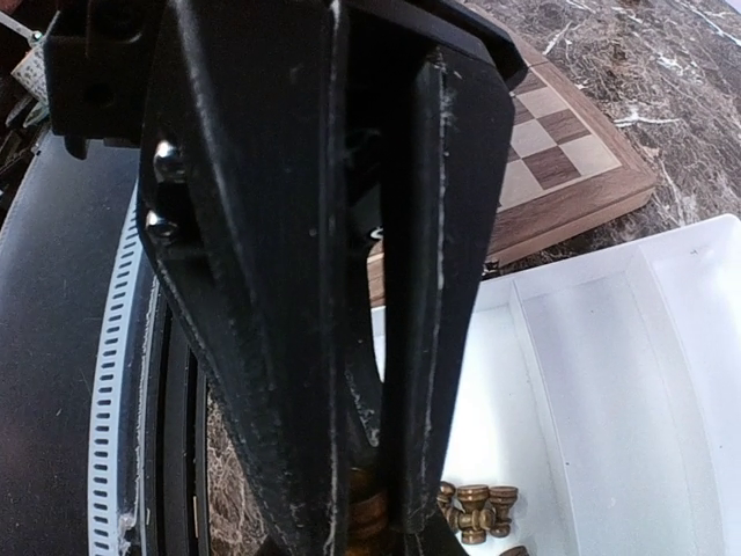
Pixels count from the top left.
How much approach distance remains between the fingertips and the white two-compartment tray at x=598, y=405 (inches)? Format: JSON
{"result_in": 3.0}
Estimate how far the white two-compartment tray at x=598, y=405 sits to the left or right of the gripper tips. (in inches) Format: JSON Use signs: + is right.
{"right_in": 5.2}
